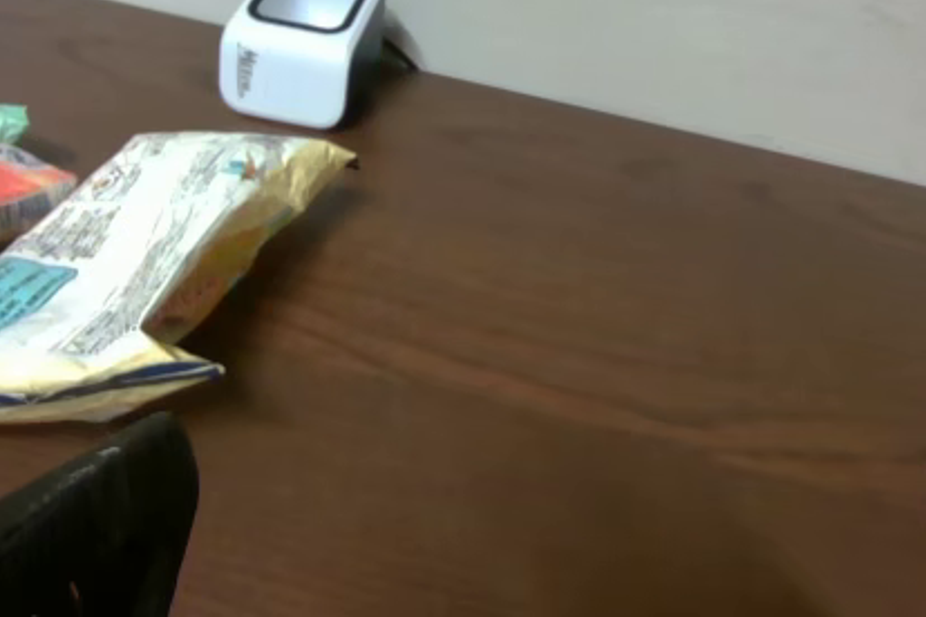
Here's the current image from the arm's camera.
Can you tell me whether moving the gripper 80 cm forward would bring its fingertips beyond the small white scanner?
Options: No | Yes
Answer: Yes
What direction should the gripper shift laterally to get closer to the small white scanner?
Options: right | left
Answer: left
